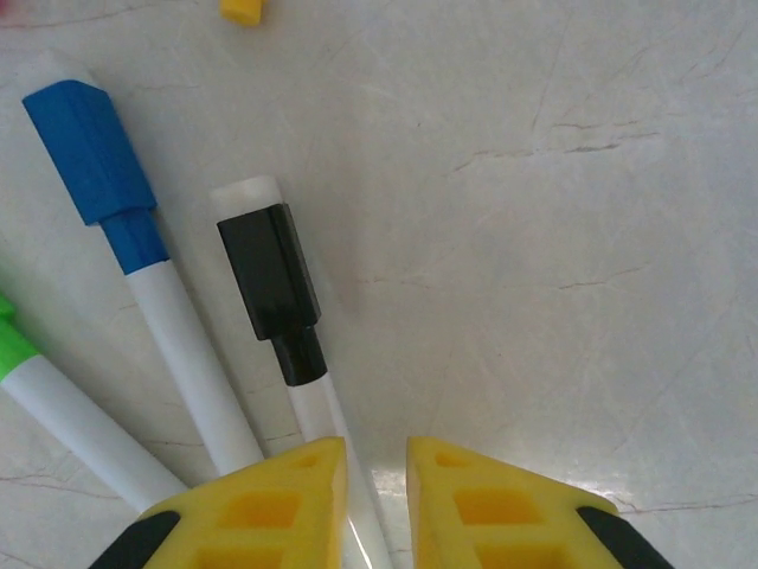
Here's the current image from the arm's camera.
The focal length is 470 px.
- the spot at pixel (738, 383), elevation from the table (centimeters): 0.0
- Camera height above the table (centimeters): 9.5
